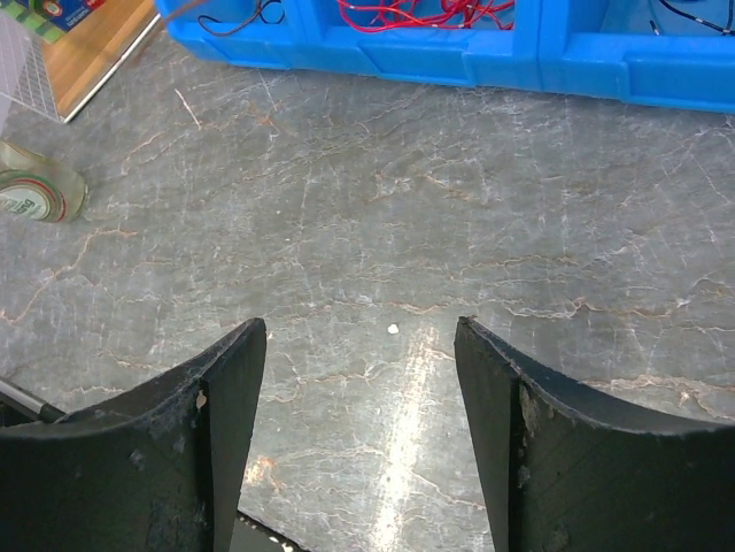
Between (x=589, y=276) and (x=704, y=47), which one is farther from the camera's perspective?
(x=589, y=276)

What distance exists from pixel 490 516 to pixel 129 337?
38.0cm

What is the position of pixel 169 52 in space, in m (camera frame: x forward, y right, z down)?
(0.463, -0.204, -0.234)

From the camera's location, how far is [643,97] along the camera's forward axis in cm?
22.4

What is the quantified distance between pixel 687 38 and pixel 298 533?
34.2 centimetres

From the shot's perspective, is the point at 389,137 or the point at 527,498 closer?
the point at 527,498

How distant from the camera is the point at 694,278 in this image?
0.221 m

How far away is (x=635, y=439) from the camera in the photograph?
0.052m

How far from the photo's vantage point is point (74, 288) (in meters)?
0.457

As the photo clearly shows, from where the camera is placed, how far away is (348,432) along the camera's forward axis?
28.8cm

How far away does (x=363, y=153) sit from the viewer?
1.071ft

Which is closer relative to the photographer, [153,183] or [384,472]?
[384,472]

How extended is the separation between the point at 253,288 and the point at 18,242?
37.3 centimetres

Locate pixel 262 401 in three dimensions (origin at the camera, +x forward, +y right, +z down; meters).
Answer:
(0.324, -0.074, 0.090)

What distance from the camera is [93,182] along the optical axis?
0.478 m

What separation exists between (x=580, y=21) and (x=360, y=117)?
0.520ft

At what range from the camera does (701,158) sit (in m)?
0.230

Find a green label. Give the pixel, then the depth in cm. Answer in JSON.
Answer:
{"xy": [35, 193], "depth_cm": 43.1}
